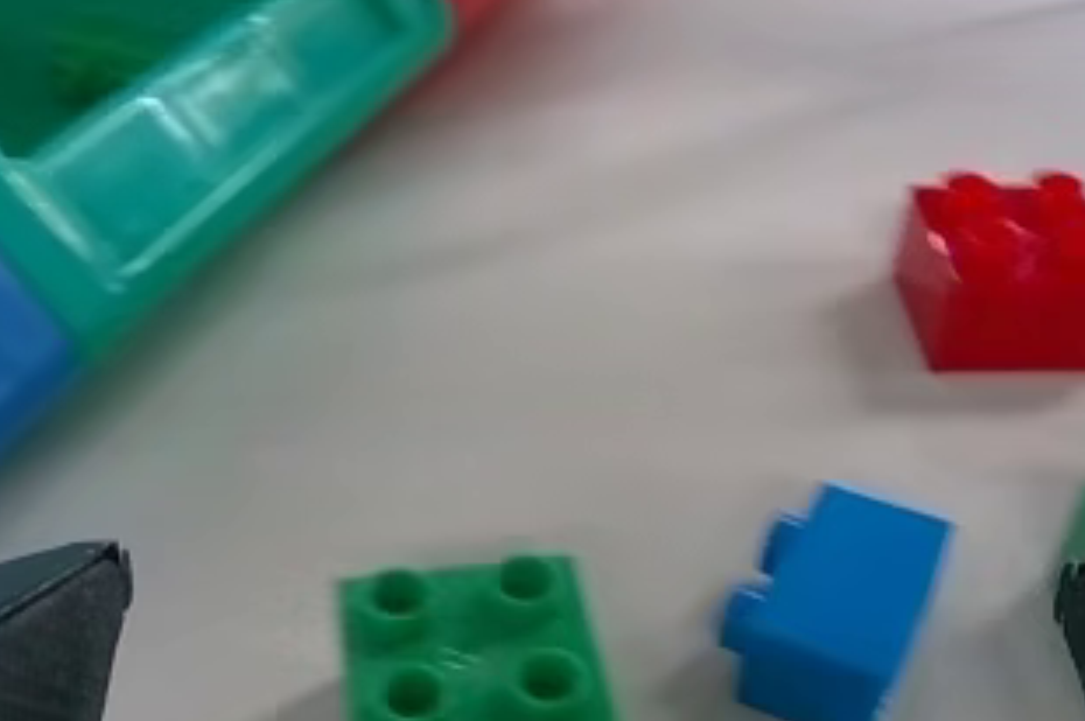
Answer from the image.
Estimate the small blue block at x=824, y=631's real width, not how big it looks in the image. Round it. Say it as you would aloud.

two centimetres

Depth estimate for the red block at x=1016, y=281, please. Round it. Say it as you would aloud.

twenty-three centimetres

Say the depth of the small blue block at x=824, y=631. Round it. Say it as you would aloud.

eighteen centimetres

